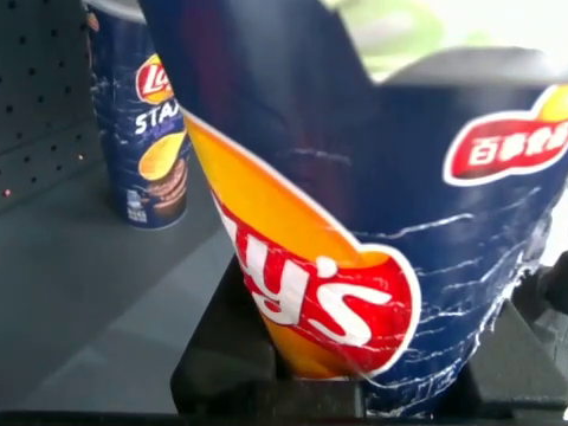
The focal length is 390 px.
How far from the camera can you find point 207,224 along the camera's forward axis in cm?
40.0

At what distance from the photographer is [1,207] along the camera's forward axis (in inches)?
14.01

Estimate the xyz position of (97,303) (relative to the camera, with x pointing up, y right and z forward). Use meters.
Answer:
(-0.072, -0.146, 0.316)

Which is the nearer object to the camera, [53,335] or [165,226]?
[53,335]

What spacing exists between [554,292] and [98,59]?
51.9 centimetres

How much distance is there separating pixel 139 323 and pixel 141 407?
0.212 feet

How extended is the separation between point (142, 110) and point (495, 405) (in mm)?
272

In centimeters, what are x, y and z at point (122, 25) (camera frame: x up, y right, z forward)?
(11.0, -9.4, 23.4)

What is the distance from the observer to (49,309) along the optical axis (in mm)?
306

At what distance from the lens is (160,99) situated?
0.276m

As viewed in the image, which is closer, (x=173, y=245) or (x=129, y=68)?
(x=129, y=68)

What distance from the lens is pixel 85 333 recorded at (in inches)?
11.72

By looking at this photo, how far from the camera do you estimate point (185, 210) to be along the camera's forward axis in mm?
402

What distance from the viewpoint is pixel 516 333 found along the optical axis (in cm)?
7.4

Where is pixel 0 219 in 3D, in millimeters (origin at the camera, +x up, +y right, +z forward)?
(-6, -243, 351)

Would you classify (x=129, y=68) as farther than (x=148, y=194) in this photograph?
No

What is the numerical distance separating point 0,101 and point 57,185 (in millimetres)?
100

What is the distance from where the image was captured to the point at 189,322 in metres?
0.320

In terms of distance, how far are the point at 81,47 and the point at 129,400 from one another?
0.935ft

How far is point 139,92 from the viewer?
26.5 cm

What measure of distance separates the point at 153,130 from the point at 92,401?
19.2 cm
